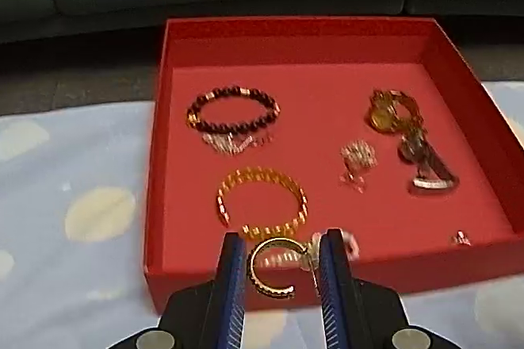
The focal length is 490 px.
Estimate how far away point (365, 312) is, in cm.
8.7
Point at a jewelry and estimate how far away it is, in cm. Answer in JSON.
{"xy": [267, 101], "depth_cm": 39.4}
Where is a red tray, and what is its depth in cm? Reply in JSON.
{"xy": [320, 65], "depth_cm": 44.2}
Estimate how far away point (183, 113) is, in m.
0.382
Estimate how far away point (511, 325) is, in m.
0.257
